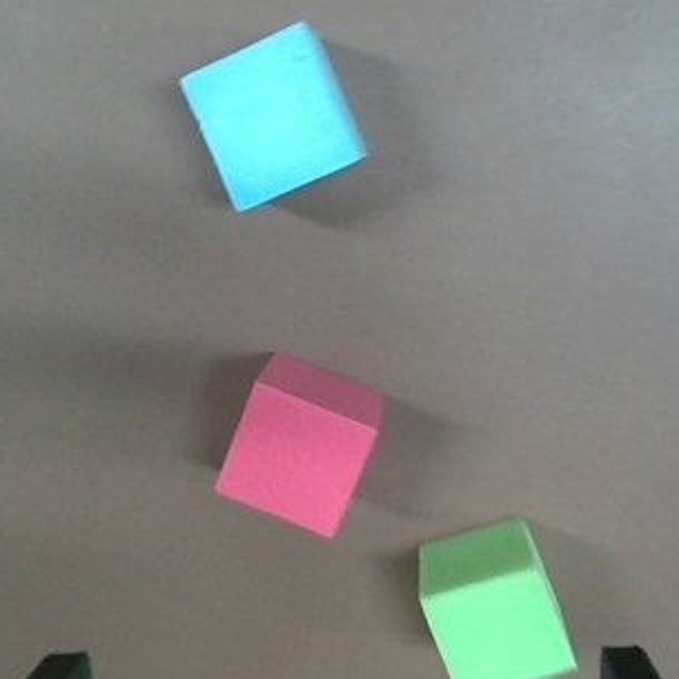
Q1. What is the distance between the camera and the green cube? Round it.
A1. 16 in

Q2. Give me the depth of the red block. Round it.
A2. 16 in

